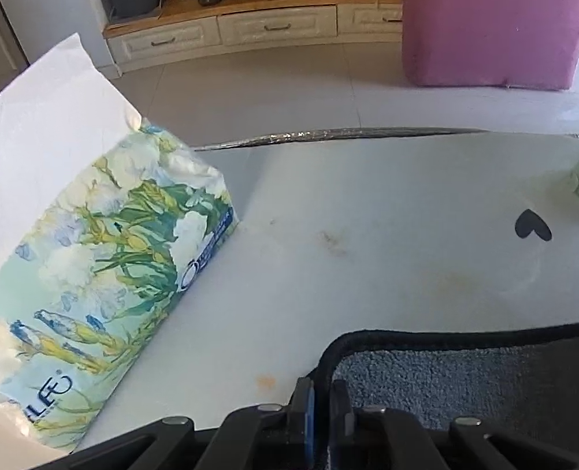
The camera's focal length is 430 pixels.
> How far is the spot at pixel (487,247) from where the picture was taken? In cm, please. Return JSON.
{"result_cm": 25.1}
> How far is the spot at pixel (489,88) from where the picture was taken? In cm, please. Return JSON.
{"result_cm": 151.7}
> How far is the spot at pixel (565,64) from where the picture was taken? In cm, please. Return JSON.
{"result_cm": 140.9}
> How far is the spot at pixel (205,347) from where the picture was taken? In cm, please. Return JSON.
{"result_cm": 23.0}
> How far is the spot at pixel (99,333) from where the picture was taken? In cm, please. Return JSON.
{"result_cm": 18.3}
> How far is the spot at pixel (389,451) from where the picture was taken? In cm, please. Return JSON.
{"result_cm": 8.1}
